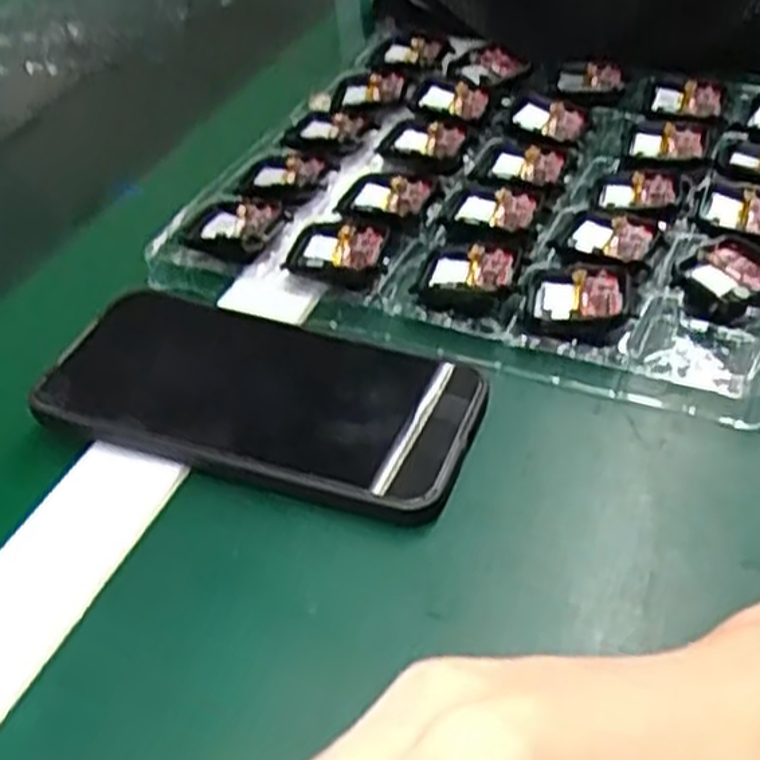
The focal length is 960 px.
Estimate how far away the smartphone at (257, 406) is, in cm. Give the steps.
Opposite edges: (63, 354), (466, 456)
Real span parallel to the image plane ~ 16.0 cm
Span in pixels = sqrt((466 - 63)**2 + (456 - 354)**2) = 416 px
Depth = focal length * real span / span in pixels = 960 * 16.0 / 416 = 36.9 cm
